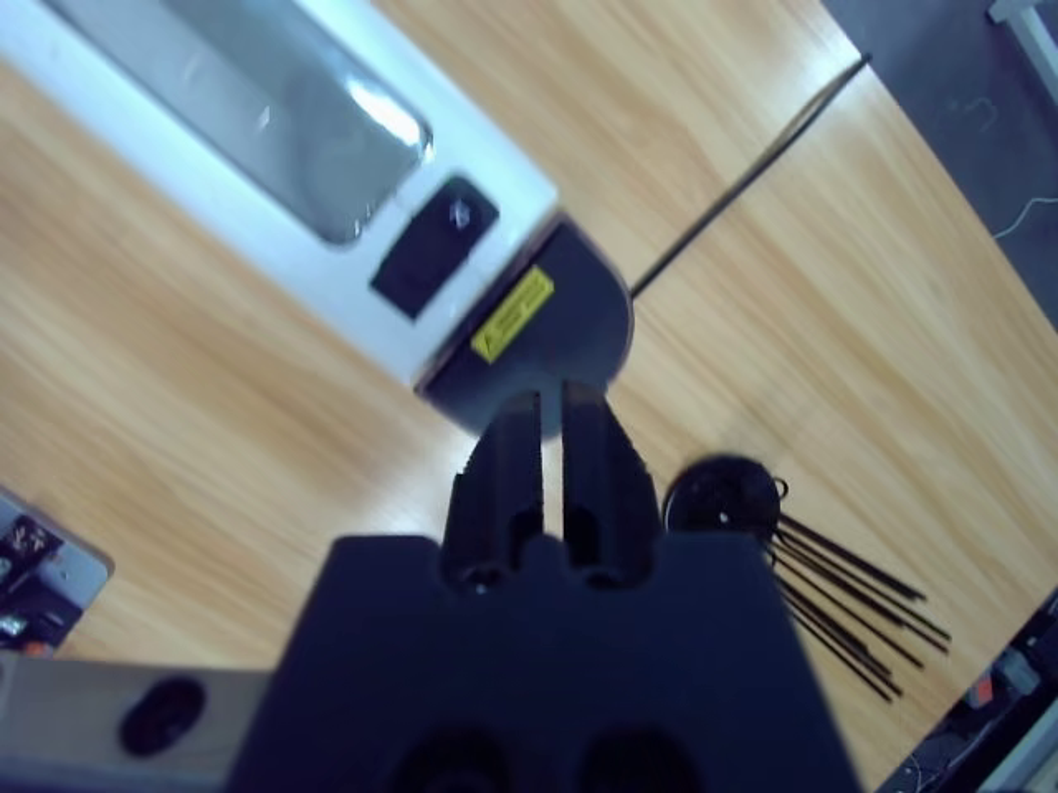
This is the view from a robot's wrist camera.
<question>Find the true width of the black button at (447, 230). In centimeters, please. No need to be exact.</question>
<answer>2</answer>
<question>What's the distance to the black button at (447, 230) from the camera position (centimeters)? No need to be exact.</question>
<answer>16</answer>
